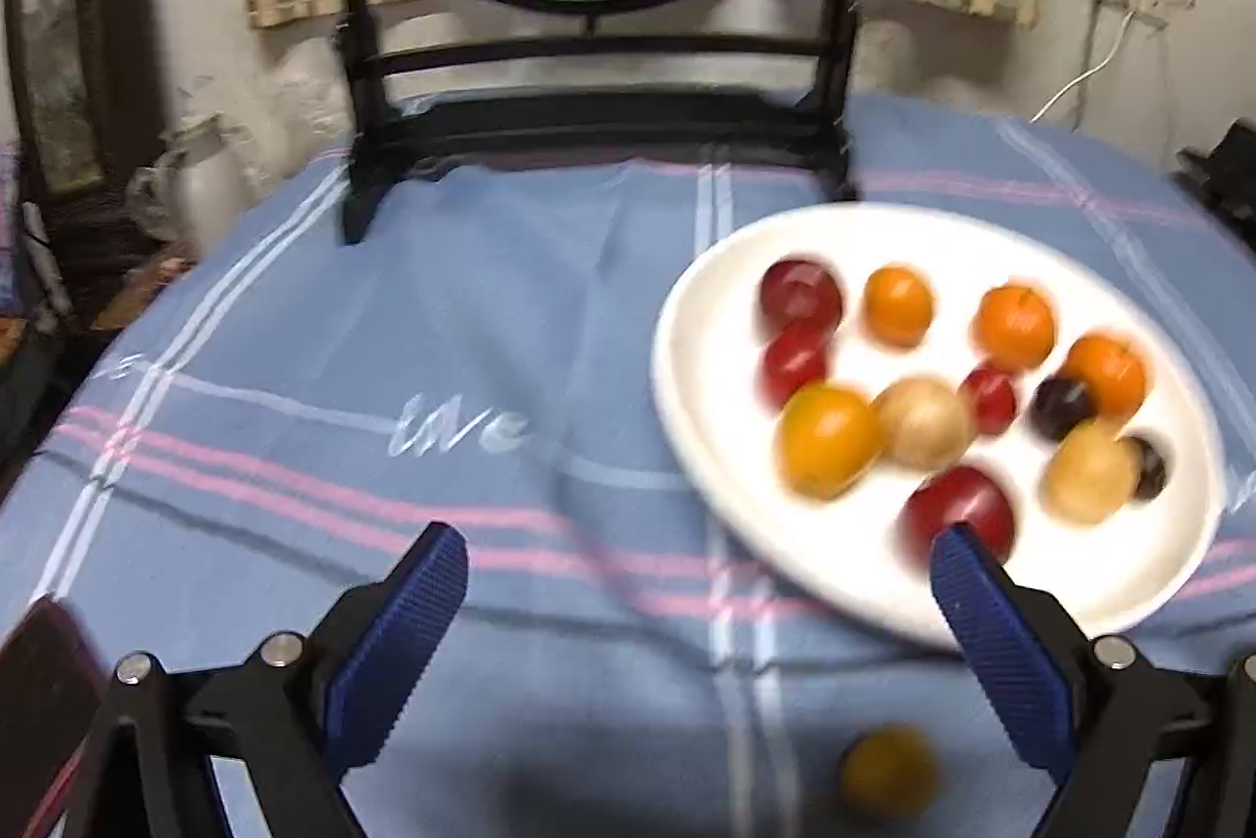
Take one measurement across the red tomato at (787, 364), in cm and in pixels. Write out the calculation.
Real size ≈ 3.3 cm
Edges: (760, 383), (828, 338)
Size in pixels = √((828 - 760)² + (383 - 338)²) = 82 px
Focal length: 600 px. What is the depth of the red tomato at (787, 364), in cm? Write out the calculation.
Distance from the camera = focal length × real size / size in pixels = 600 × 3.3 / 82 = 24.1 cm
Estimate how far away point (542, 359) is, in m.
0.26
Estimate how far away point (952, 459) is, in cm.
20.9
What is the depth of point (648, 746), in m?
0.14
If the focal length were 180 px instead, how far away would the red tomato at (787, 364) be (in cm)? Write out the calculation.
Distance from the camera = focal length × real size / size in pixels = 180 × 3.3 / 82 = 7.2 cm
